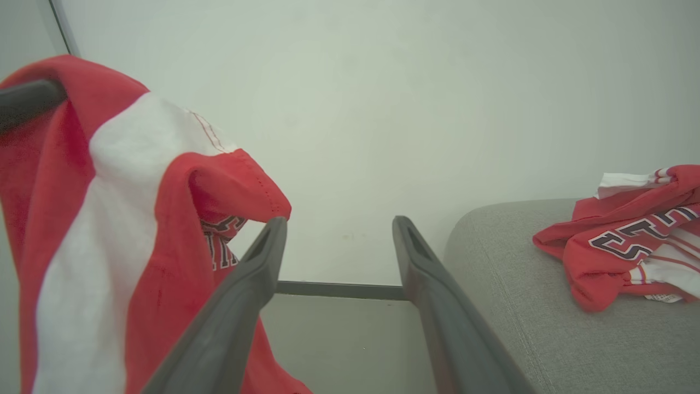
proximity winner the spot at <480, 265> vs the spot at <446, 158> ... The spot at <480, 265>.
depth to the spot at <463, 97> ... 20.2 inches.
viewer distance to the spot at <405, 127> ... 22.1 inches.
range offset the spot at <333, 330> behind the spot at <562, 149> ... 7.5 inches.
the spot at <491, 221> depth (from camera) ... 18.4 inches.
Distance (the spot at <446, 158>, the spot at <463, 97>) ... 4.8 inches.
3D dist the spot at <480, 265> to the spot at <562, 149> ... 12.7 inches.
